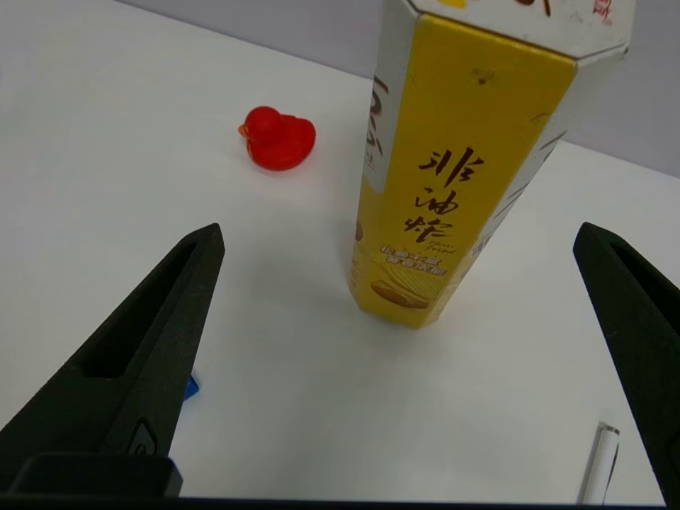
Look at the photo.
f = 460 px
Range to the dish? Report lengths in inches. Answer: I don't see the dish anywhere in the frame.
How far away from the viewer does the duck sit? Report lengths in inches. Answer: 13.0 inches.
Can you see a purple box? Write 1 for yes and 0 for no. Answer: 0
